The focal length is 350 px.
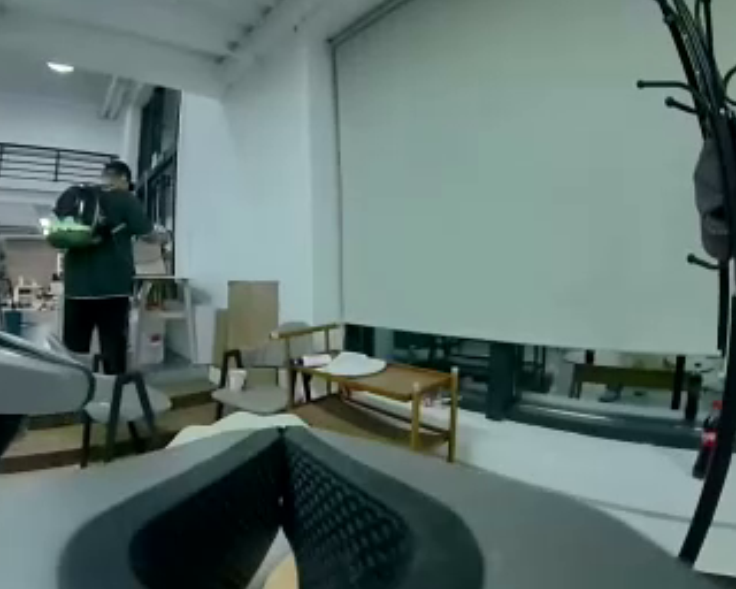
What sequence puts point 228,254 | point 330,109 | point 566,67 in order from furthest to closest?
point 228,254, point 330,109, point 566,67

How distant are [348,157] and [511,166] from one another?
36.79 inches

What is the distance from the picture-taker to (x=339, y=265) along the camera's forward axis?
6.516ft

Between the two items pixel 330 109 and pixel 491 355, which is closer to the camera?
pixel 491 355

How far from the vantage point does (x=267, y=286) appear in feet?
7.029

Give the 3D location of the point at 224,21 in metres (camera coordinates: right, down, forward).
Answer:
(-0.929, -1.926, 1.872)

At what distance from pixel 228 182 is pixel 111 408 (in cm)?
190.1

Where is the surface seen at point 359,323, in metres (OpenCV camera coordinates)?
(-0.042, 0.158, 1.929)

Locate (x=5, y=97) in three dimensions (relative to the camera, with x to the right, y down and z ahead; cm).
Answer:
(-704.7, -388.9, 389.0)

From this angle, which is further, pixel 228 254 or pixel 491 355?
pixel 228 254

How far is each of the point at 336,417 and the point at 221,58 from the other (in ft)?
9.336

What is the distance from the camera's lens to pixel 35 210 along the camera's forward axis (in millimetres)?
4810

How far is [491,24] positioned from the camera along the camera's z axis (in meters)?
1.284

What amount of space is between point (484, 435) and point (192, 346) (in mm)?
2175

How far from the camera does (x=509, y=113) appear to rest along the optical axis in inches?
51.61

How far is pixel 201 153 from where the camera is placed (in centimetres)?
278.2

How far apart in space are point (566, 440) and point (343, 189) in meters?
1.615

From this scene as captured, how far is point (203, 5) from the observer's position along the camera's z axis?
1.666 metres

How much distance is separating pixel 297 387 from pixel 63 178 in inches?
286.52

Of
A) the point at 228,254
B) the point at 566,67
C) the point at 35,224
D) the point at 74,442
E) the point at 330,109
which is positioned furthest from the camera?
the point at 35,224

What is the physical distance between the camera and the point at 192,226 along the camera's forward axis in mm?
2936

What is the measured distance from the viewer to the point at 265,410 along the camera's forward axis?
143.9 cm

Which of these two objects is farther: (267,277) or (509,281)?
(267,277)
